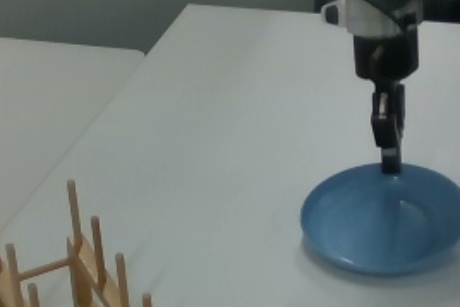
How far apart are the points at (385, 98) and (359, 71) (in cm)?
4.6
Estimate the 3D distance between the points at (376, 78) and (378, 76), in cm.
0.3
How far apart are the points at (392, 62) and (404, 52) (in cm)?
1.8
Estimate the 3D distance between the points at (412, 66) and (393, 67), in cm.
2.6
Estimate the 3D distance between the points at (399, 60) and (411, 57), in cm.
1.7
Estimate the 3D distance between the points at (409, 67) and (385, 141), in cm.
9.3
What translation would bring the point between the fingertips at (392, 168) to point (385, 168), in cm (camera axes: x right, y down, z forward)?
-1.2, 0.2, -1.3
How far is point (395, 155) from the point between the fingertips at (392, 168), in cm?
3.0
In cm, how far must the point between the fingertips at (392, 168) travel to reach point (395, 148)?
3.7
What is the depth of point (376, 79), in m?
1.247
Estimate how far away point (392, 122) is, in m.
1.241
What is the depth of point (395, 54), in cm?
122.9
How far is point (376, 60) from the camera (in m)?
1.237
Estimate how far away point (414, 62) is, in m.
1.245
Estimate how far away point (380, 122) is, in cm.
124.6
